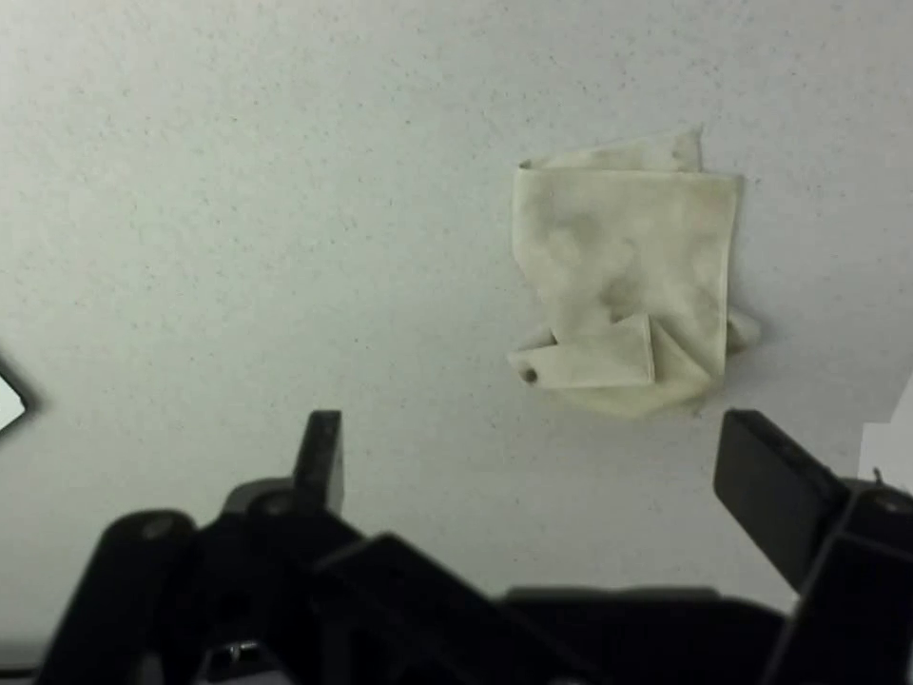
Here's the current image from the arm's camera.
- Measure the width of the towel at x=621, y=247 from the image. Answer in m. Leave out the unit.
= 0.142
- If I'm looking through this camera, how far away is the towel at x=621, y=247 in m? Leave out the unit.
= 0.494
